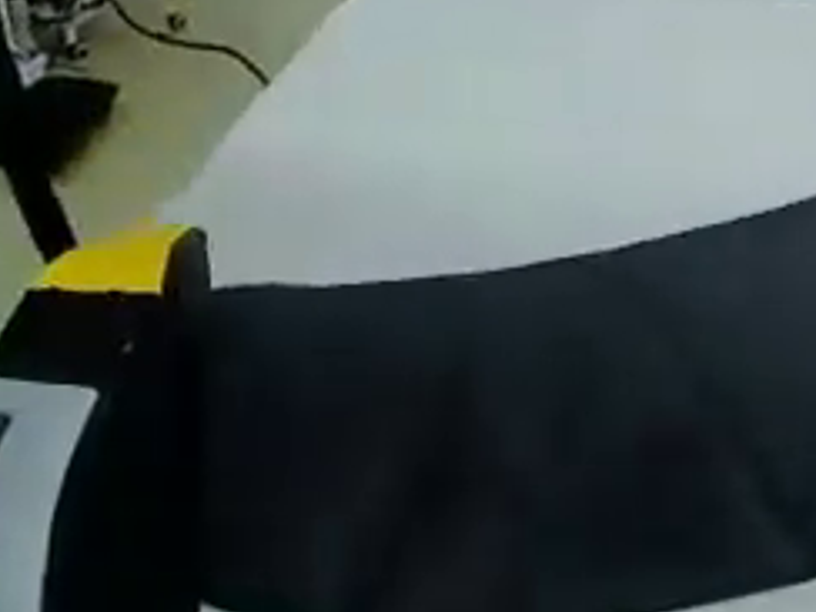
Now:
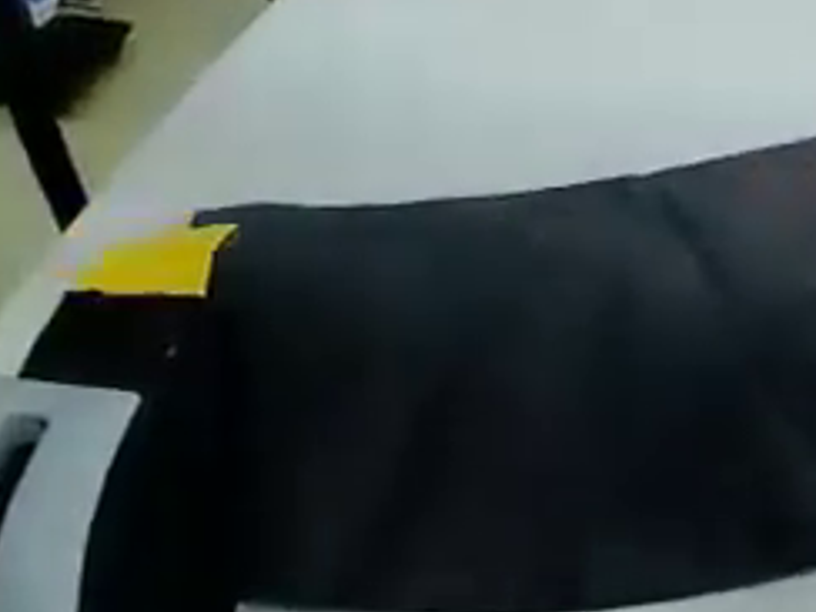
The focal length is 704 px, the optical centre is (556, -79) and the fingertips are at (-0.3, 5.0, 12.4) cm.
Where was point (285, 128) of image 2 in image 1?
[284, 211]
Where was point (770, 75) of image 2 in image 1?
[730, 152]
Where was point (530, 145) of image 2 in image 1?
[512, 221]
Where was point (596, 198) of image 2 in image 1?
[568, 271]
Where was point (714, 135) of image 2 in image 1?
[676, 213]
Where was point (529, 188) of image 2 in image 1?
[506, 266]
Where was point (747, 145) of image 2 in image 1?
[704, 221]
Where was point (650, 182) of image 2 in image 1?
[615, 257]
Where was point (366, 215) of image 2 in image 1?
[363, 289]
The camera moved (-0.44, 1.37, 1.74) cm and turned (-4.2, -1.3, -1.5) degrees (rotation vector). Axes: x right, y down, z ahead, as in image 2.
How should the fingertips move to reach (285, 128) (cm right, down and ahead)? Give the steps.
Same point in image 1: (284, 211)
Lens distortion: too large to triangulate
Estimated depth ~ 16.4 cm
Right of the camera ~ -6.9 cm
Down from the camera ~ 5.3 cm
Offset = (right, down, depth) - fingertips = (-6.9, 5.3, 16.4) - (-0.3, 5.0, 12.4) = (-6.6, 0.3, 4.0) cm
Between the fingers? no
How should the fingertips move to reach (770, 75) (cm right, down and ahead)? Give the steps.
Same point in image 1: (730, 152)
Lens distortion: significant, but it mostly cancels in the depth
With the camera's turn undone = (730, 152) rotated by (4.2, 1.3, 1.5) degrees = (738, 102)
Shift in x = 738 - 770 = -32 px
Pixels from centre = 738 - 556 = 182 px
Depth = (focal length * move right - pixels from centre * move ahead) / shift = (704 * (-0.44) - 182 * 1.74) / (-32) = (-309.76 - 316.68) / (-32) = -626.44 / (-32) = 19.6 cm
Right of the camera ~ 6.3 cm
Down from the camera ~ 4.5 cm
Offset = (right, down, depth) - fingertips = (6.3, 4.5, 19.6) - (-0.3, 5.0, 12.4) = (6.6, -0.5, 7.2) cm
Between the fingers? no
